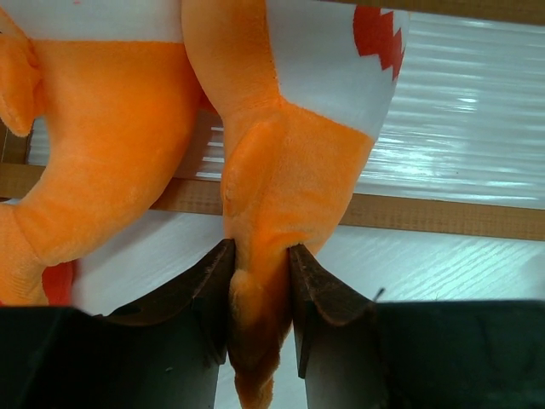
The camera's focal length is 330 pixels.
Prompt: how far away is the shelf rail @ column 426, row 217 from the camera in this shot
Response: Roughly 20.1 centimeters

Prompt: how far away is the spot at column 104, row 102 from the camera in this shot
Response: Roughly 13.4 centimeters

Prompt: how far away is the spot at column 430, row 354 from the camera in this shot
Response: Roughly 3.1 centimeters

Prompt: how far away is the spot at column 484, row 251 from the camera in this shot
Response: Roughly 22.5 centimeters

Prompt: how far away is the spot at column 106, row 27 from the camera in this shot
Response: Roughly 12.6 centimeters

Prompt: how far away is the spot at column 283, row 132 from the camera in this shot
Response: Roughly 12.0 centimeters

